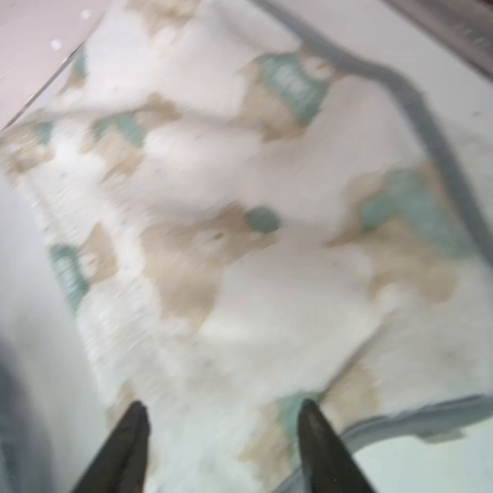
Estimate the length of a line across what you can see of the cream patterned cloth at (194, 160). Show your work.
Actual size: about 28.3 cm
Opposite edges: (115, 4), (321, 406)
Size in pixels = sqrt((321 - 115)^2 + (406 - 4)^2) = 452 px
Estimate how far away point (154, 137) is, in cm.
24.0
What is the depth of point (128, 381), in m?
0.204
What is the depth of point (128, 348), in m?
0.211
